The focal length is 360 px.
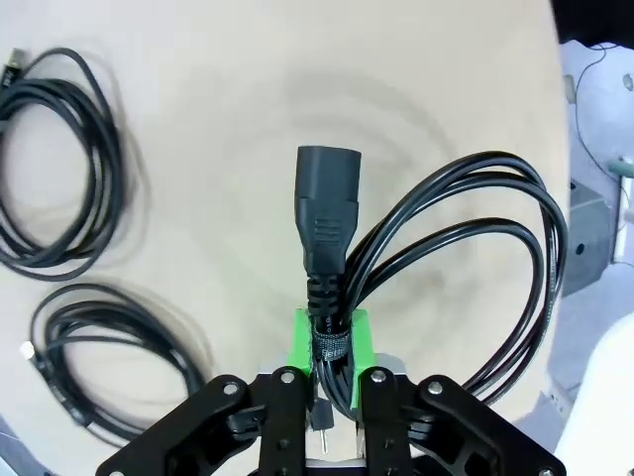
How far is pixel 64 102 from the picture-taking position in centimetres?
16.3

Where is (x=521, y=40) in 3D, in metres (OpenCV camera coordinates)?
(0.129, -0.131, 0.174)

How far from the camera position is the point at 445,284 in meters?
0.234

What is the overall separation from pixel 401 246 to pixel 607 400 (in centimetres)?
41.3

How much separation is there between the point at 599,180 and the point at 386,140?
1.478m

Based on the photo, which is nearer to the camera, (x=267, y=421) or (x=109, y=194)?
(x=267, y=421)

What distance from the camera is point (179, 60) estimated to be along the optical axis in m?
0.170

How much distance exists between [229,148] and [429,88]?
119 millimetres

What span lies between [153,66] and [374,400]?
196mm

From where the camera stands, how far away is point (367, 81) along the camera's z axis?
0.182 meters

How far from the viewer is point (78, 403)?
24.2 centimetres

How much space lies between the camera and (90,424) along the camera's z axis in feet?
0.875

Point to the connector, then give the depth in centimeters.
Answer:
[328, 213], 12.5 centimeters

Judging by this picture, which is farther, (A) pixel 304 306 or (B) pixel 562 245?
(A) pixel 304 306

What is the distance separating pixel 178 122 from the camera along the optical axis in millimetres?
183

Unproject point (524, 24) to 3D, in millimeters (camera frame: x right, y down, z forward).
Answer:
(132, -142, 170)

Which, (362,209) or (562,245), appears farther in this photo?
(362,209)

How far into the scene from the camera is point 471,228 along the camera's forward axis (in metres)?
0.151
